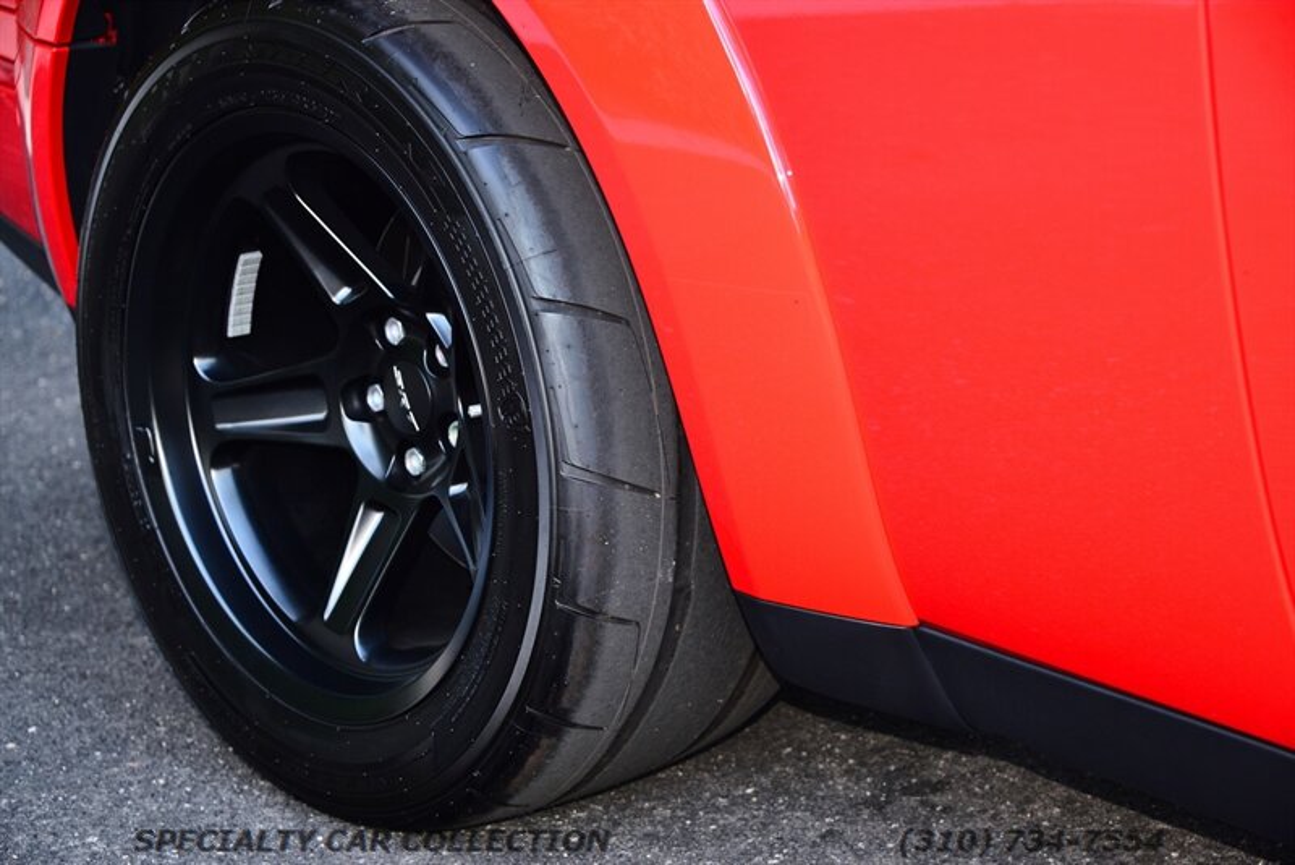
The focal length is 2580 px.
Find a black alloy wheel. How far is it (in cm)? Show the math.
Location: (314, 410)
Edges: (242, 114), (387, 711)
Span in the image = √((387 - 242)² + (711 - 114)²) = 614 px
Actual span ≈ 54.3 cm
Depth = focal length × actual span / span in the image = 2580 × 54.3 / 614 = 228.2 cm
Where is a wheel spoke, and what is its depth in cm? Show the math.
Location: (327, 238)
Edges: (280, 187), (389, 297)
Span in the image = √((389 - 280)² + (297 - 187)²) = 155 px
Actual span ≈ 13.4 cm
Depth = focal length × actual span / span in the image = 2580 × 13.4 / 155 = 223.0 cm
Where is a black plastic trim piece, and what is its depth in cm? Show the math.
Location: (850, 661)
Edges: (742, 613), (967, 728)
Span in the image = √((967 - 742)² + (728 - 613)²) = 253 px
Actual span ≈ 19.2 cm
Depth = focal length × actual span / span in the image = 2580 × 19.2 / 253 = 195.8 cm
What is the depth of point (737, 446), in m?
1.903
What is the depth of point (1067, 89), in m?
1.654
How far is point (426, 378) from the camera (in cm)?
217.6
